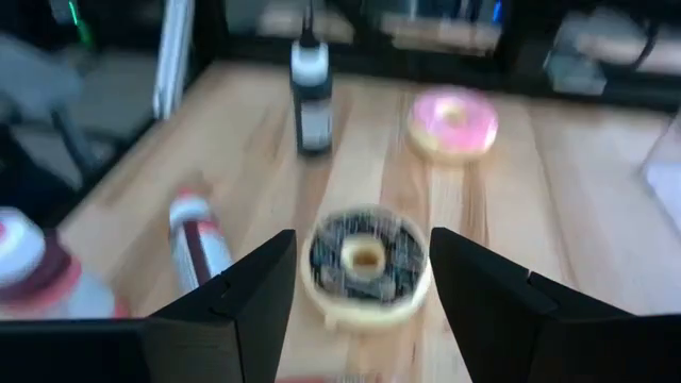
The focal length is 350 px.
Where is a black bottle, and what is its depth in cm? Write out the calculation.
Position in the image: (311, 73)
Edges: (291, 80), (331, 80)
Span in pixels = 331 - 291 = 40 px
Physical span ≈ 3.1 cm
Depth = focal length × physical span / span in pixels = 350 × 3.1 / 40 = 27.1 cm
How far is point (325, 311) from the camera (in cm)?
19.9
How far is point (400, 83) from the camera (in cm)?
40.3
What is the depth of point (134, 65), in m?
0.443
